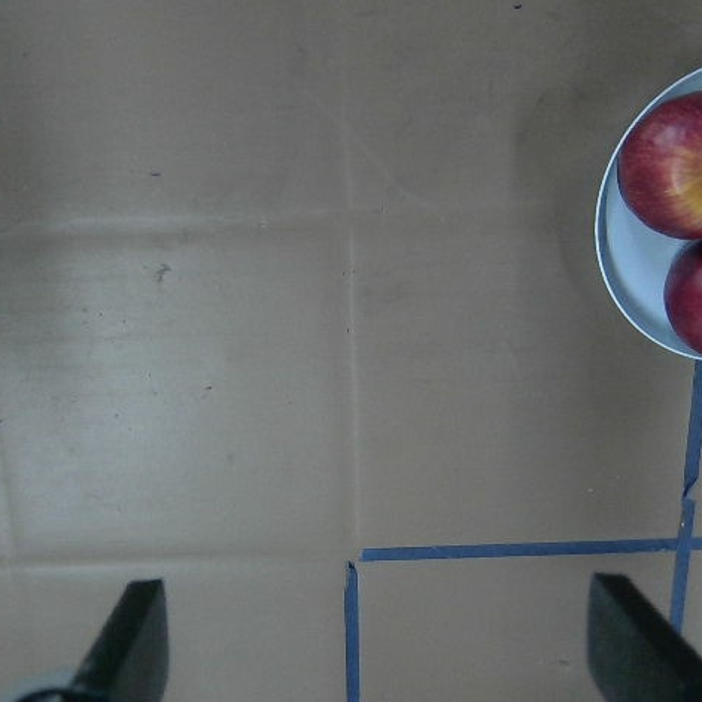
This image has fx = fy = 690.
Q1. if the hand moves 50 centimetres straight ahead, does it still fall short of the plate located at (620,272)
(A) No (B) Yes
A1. A

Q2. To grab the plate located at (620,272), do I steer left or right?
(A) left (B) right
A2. B

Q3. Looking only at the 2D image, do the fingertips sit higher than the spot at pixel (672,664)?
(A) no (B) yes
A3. B

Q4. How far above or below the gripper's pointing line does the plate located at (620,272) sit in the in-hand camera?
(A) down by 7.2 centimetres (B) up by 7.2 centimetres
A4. B

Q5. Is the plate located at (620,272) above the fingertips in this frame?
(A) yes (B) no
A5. A

